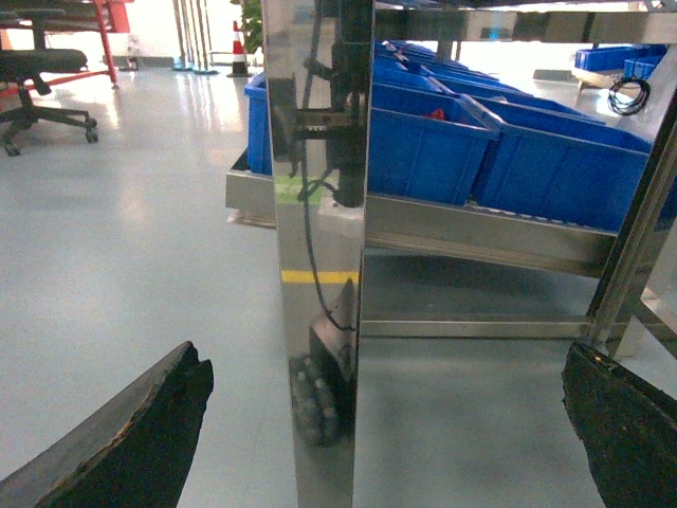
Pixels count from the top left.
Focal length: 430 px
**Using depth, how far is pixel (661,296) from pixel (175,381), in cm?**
approximately 95.2 cm

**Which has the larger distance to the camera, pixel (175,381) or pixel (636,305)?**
pixel (636,305)

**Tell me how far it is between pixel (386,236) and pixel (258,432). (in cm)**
approximately 43.9 cm

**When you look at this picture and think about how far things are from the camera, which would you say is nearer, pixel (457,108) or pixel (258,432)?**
pixel (258,432)

